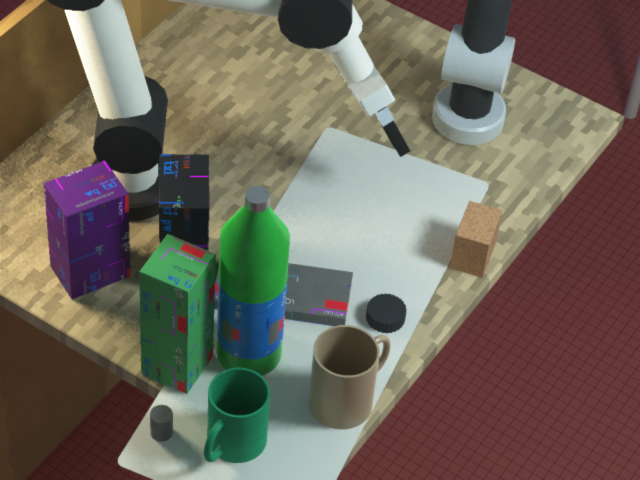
The estimated depth of the cap at (386, 313) from the camera is 2.47 metres.
The estimated depth of the point at (570, 367) from the camera is 3.47 metres.
The estimated depth of the cylinder at (161, 423) from the camera is 2.30 metres.
The estimated depth of the point at (290, 292) from the camera is 2.48 metres.
